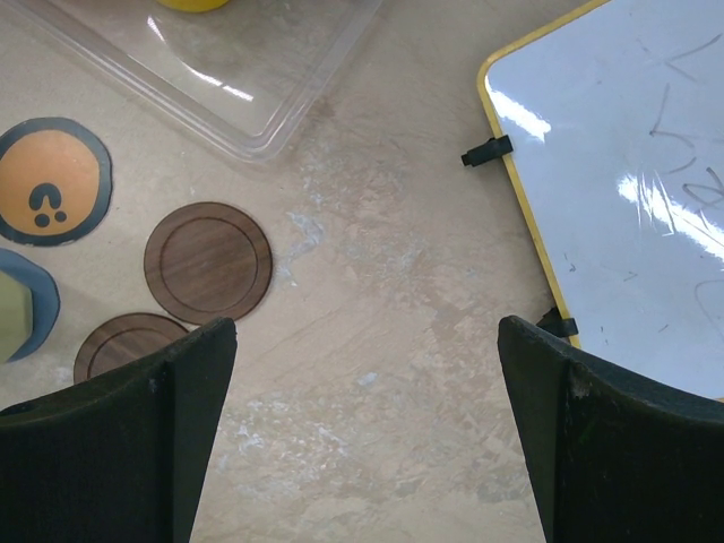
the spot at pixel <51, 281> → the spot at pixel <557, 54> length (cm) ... 38.5
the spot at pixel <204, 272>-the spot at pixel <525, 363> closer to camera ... spot at pixel <525, 363>
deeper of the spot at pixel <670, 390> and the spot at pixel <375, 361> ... spot at pixel <375, 361>
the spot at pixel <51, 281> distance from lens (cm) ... 30.9
